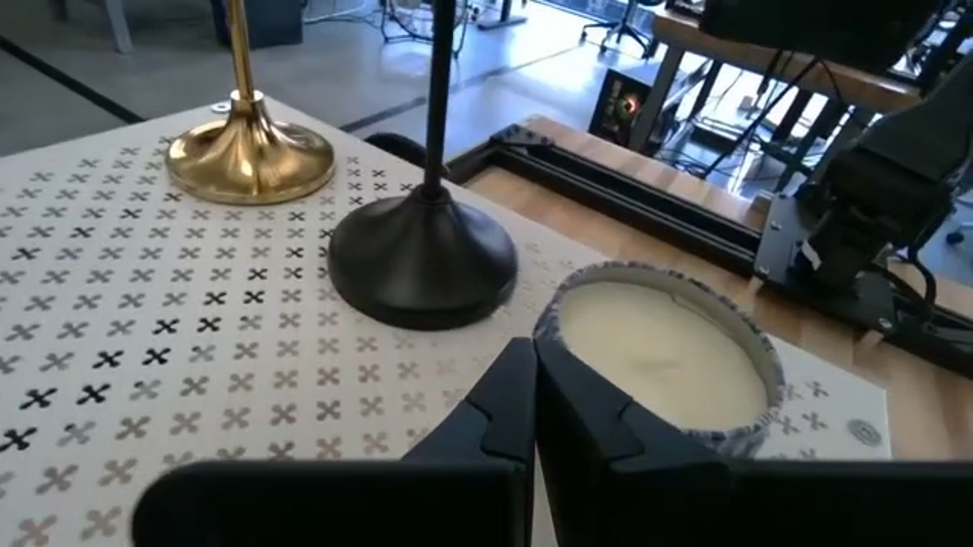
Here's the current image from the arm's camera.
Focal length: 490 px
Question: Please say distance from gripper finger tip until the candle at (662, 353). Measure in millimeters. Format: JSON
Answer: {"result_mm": 47}

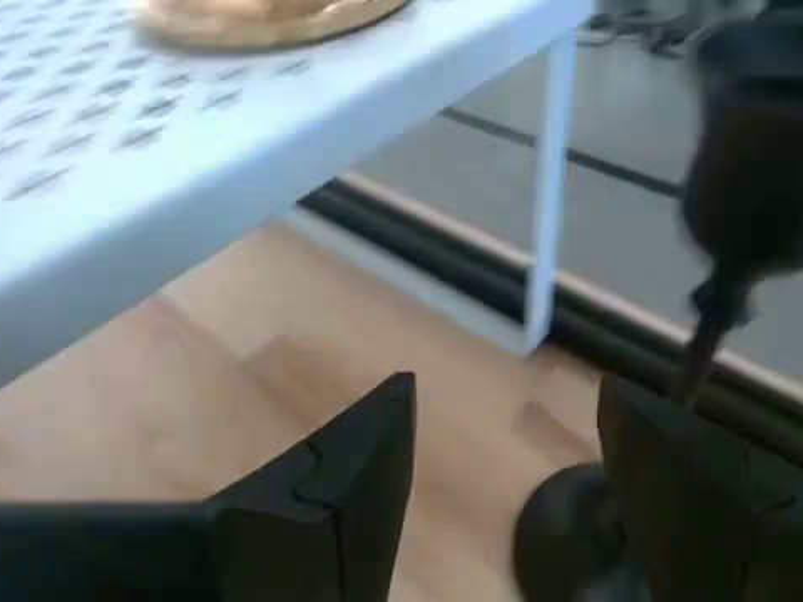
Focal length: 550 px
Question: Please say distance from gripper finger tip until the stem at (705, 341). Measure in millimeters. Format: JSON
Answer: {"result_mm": 38}

